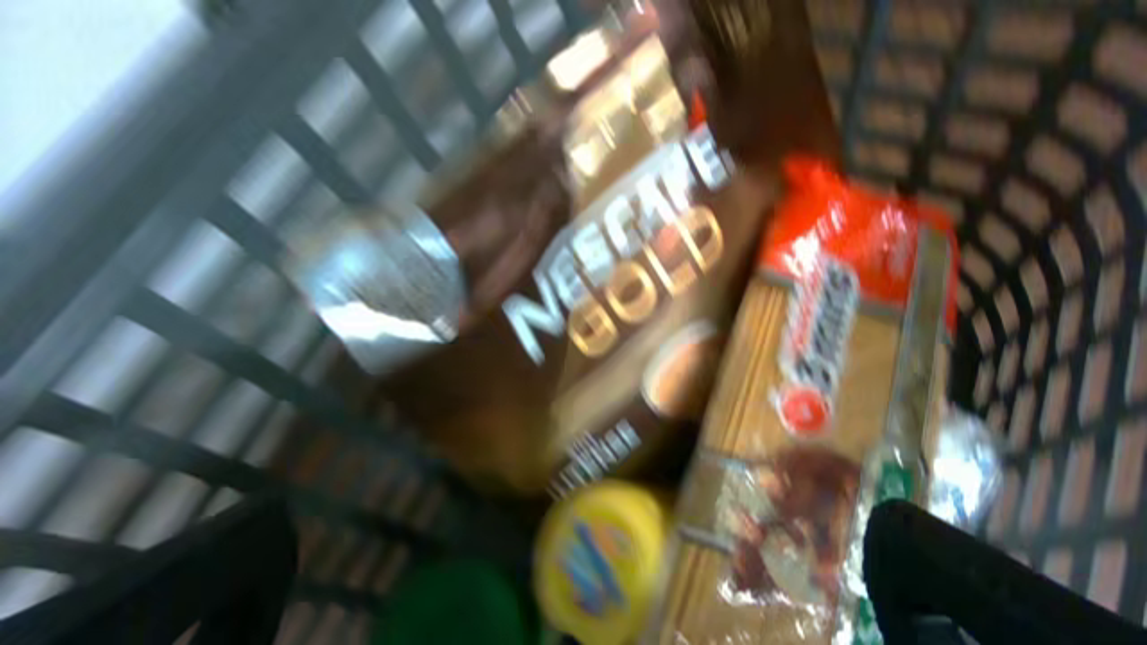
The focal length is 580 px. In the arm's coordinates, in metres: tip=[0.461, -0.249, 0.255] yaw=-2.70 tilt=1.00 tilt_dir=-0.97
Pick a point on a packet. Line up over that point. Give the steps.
Packet: at (821, 418)
Where the gripper would land: (651, 591)
Offset right in the image ≈ 0.060 m
Offset up in the image ≈ 0.052 m
Image right, in the arm's axes = (cos(yaw), sin(yaw)) = (cos(-2.70), sin(-2.70)) = (-0.904, -0.427)
Image up, in the arm's axes = (-sin(yaw), cos(yaw)) = (0.427, -0.904)
Move = offset right · image right + offset up · image up = 0.060 · (-0.904, -0.427) + 0.052 · (0.427, -0.904) = (-0.032, -0.073) m
Goal = tip + move = (0.461, -0.249) + (-0.032, -0.073) = (0.429, -0.322) m
Distance to move = √((-0.032)² + (-0.073)²) = 0.080 m
Lined up already (within 0.02 m)? 0.080 ≥ 0.02, so no
